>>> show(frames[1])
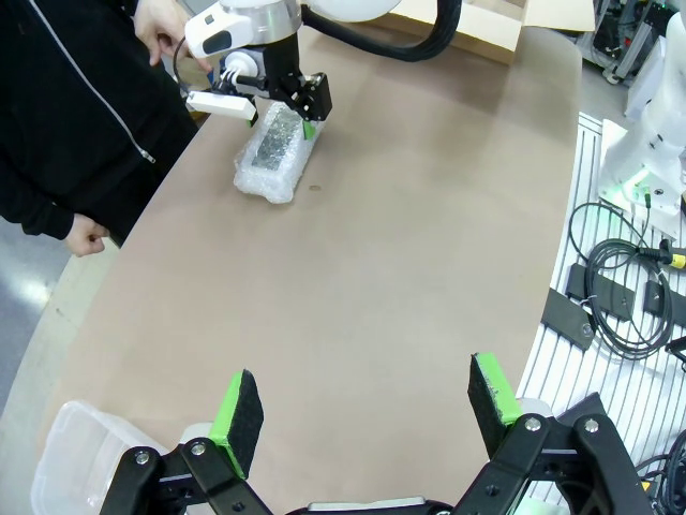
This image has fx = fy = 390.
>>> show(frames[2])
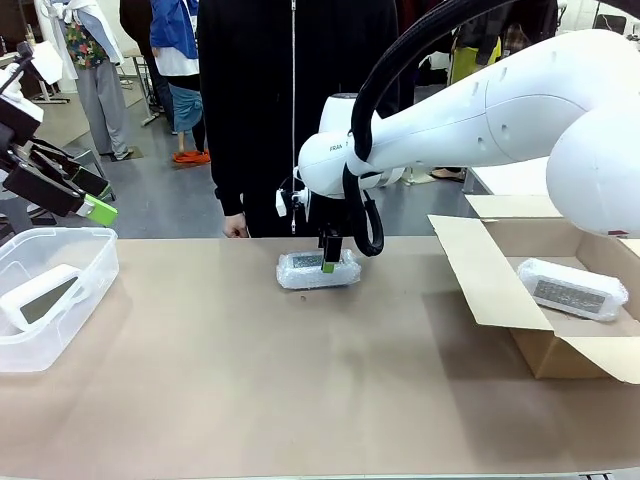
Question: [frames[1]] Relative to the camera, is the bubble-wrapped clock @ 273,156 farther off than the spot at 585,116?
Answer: no

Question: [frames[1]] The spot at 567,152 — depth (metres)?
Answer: 0.544 meters

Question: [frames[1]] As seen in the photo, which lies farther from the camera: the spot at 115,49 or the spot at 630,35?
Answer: the spot at 630,35

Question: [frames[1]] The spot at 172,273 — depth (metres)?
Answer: 0.515 meters

